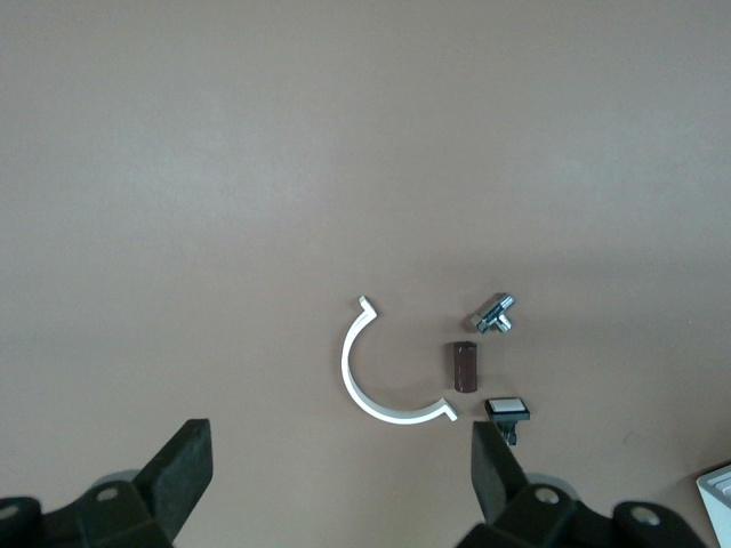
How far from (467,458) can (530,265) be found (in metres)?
0.276

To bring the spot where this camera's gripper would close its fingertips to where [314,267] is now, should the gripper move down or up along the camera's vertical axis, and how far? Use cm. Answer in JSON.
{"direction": "up", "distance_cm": 7.6}

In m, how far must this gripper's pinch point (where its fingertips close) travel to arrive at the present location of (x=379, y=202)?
0.421

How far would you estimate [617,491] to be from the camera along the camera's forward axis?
0.616 meters

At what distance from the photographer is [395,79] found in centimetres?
53.3

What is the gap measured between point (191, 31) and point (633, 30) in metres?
0.529

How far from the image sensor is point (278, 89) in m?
0.533

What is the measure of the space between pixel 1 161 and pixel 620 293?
80.0cm

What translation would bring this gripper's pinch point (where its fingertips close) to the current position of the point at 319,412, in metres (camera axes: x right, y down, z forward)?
(-0.057, 0.118, 0.430)

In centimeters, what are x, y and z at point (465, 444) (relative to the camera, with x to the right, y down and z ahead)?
(13.2, 22.7, 60.3)

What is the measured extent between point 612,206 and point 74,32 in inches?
27.13

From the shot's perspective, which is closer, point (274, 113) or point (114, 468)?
point (274, 113)

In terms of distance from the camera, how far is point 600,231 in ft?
1.843

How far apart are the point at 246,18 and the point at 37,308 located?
0.453 metres

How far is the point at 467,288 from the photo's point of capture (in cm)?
57.1

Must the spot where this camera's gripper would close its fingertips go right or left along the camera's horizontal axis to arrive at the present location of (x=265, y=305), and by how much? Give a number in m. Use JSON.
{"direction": "left", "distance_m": 0.123}

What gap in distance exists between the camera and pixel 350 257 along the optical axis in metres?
0.564

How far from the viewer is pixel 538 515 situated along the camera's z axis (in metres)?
0.098

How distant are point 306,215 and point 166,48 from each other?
258mm

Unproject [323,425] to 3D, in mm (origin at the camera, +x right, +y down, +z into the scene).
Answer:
(-61, 198, 597)

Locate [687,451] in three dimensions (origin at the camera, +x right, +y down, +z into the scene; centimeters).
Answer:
(44.1, 24.0, 60.8)

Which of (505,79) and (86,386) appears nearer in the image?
(505,79)

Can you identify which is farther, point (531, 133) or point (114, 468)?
point (114, 468)

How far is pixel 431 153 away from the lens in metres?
0.546

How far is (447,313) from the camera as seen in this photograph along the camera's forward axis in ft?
1.889
